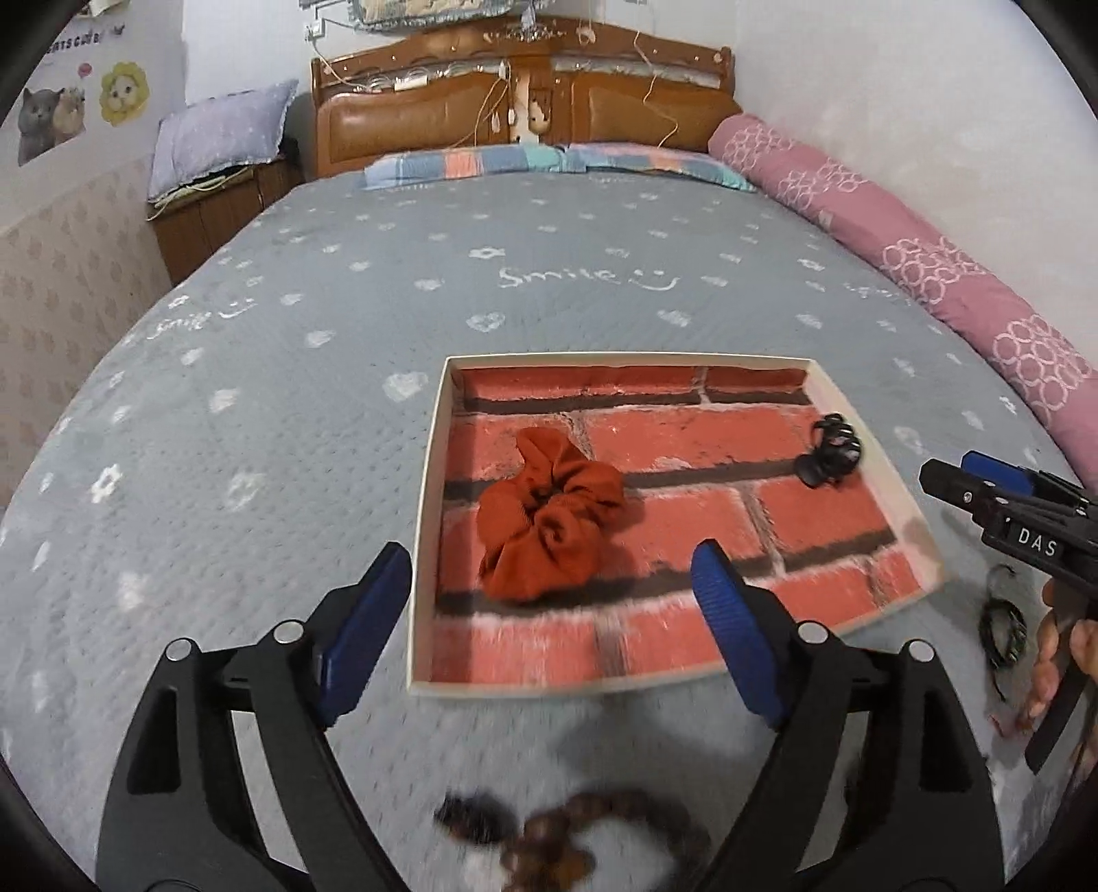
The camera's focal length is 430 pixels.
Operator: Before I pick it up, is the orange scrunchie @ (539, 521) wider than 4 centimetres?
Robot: yes
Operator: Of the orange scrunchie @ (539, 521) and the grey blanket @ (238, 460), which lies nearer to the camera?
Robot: the orange scrunchie
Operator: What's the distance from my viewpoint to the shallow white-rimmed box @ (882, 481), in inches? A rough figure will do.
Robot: 10 inches
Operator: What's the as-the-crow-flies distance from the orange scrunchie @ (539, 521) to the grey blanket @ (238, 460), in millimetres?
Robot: 260 millimetres
